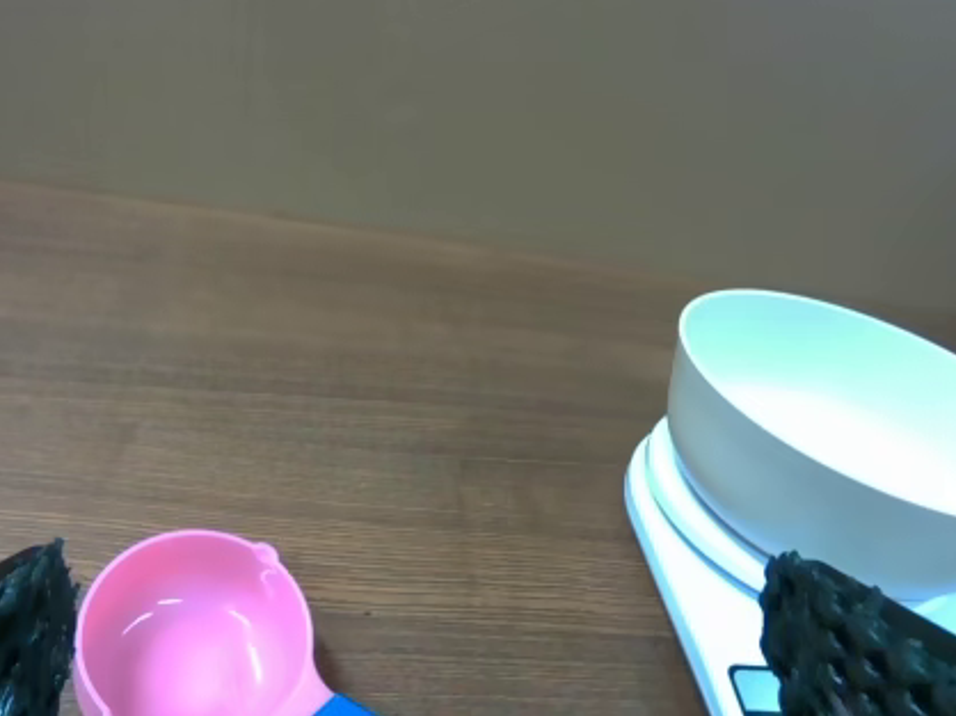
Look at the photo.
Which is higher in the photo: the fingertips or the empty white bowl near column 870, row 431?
The empty white bowl near column 870, row 431
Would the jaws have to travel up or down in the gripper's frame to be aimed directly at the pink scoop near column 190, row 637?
Down
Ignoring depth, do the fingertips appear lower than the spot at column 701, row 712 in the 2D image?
No
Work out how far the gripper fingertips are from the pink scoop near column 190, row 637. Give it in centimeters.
20.0 centimeters
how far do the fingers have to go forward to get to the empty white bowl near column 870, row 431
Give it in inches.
9.7 inches
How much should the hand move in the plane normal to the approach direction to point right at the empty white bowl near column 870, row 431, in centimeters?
Right 22.3 centimeters; down 14.2 centimeters
